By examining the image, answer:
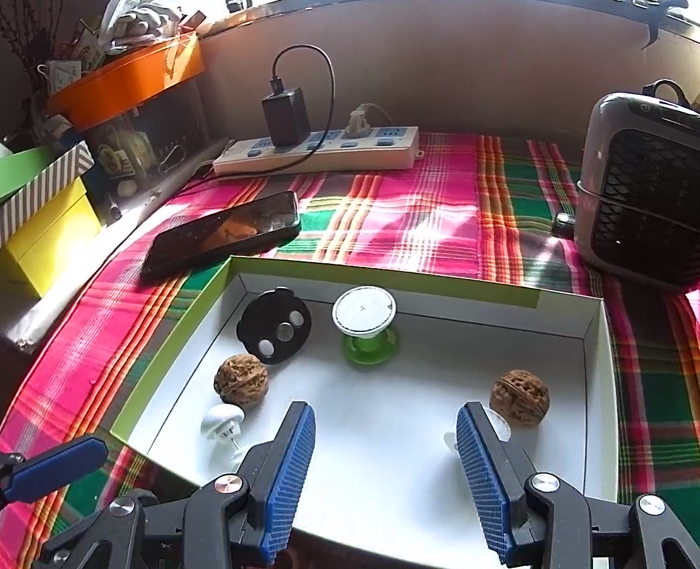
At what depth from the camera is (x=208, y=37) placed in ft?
1.661

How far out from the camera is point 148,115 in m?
0.470

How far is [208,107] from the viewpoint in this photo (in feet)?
1.915

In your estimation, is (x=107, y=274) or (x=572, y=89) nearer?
(x=107, y=274)

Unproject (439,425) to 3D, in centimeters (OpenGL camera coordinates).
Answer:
(4.5, -7.1, -17.6)

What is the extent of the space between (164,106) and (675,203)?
63.8 centimetres

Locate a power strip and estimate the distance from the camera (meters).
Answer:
[324, 154], 0.406 meters

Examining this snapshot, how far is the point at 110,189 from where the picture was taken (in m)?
0.517

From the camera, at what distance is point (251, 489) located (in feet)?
0.245

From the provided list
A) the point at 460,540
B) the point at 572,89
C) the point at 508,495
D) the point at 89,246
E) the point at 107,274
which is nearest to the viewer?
the point at 508,495

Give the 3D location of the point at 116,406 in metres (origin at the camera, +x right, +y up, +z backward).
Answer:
(-0.170, -0.083, -0.221)

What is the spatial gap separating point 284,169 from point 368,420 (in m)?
0.331

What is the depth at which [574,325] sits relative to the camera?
190mm

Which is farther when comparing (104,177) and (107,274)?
(104,177)

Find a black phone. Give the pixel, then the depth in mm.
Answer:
[225,234], 329 mm

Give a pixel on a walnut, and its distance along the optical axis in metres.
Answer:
[241, 379], 0.188 metres

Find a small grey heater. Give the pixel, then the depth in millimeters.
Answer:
(659,189), 168 millimeters

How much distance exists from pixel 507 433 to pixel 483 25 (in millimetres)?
485

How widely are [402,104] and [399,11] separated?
143 mm

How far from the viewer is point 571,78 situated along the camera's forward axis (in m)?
0.377

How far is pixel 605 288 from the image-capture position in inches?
8.79

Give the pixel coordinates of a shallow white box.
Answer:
(601, 396)

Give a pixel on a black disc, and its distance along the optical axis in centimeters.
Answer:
(274,326), 22.0 centimeters
